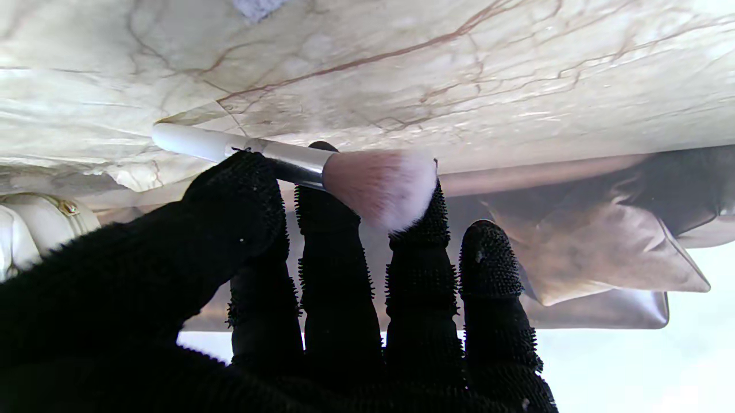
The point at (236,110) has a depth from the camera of 12 cm.
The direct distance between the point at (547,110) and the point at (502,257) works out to 10 cm.
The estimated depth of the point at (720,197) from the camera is 37 cm.
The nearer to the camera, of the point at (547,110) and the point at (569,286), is the point at (547,110).
